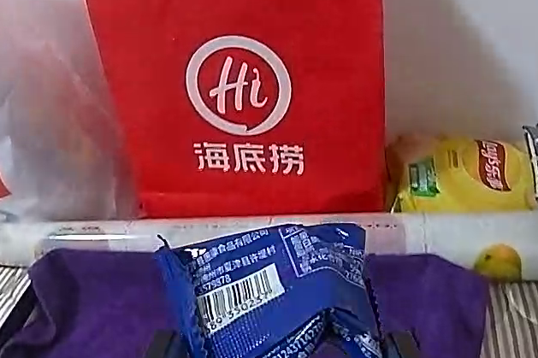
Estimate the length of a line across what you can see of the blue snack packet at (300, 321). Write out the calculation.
Real span ~ 4.1 cm
Edge pixels: (187, 344), (373, 307)
Span in pixels = sqrt((373 - 187)**2 + (344 - 307)**2) = 190 px
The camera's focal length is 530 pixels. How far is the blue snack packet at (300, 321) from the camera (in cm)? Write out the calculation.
Depth = focal length * real span / span in pixels = 530 * 4.1 / 190 = 11.4 cm
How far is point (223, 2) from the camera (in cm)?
35.8
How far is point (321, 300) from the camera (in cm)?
11.0
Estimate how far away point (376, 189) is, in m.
0.437
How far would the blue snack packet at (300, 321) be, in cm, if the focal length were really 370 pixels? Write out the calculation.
Depth = focal length * real span / span in pixels = 370 * 4.1 / 190 = 8.0 cm
